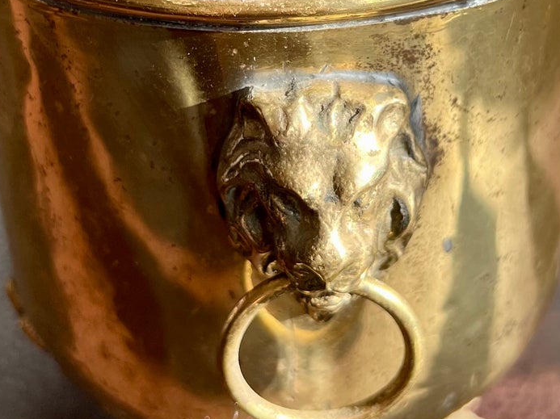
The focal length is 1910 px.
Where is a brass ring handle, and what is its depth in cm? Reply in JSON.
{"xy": [319, 416], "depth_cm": 29.9}
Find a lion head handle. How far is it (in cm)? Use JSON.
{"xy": [321, 181], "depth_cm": 27.4}
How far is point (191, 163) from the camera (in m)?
0.289
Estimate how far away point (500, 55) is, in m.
0.294
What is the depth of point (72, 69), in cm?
29.1
